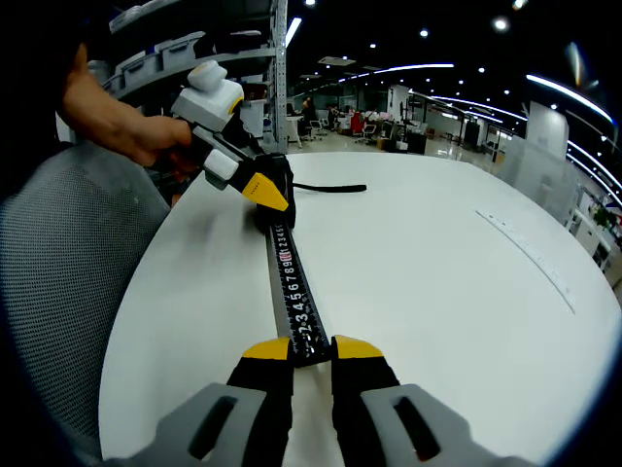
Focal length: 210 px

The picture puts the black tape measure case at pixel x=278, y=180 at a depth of 0.22 m.
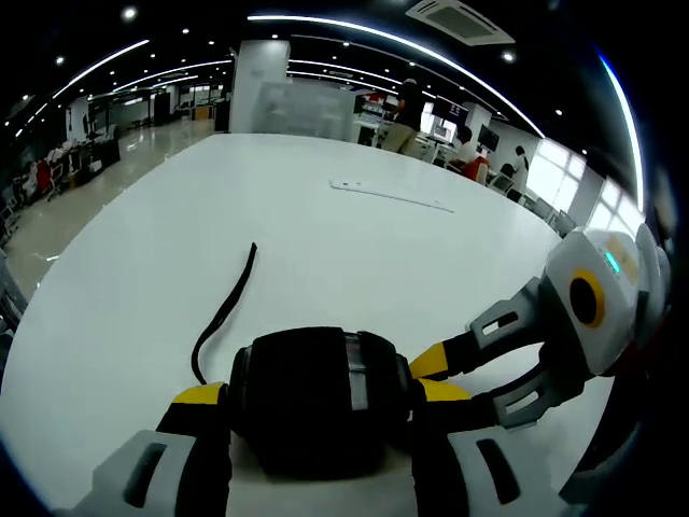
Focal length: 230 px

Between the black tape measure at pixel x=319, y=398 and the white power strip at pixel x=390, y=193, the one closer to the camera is the black tape measure.
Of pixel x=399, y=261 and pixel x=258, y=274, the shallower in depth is pixel x=258, y=274.
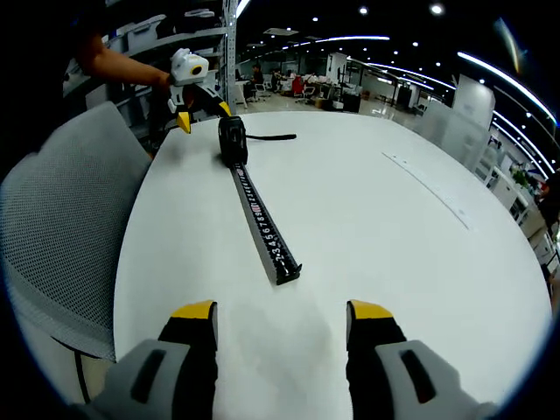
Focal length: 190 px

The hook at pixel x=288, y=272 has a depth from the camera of 0.16 m.
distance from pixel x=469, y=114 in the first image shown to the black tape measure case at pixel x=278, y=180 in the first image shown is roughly 7.22 m
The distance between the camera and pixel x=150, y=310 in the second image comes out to 0.15 m.
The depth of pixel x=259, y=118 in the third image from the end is 1.09 m.
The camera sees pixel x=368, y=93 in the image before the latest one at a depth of 4.35 m.
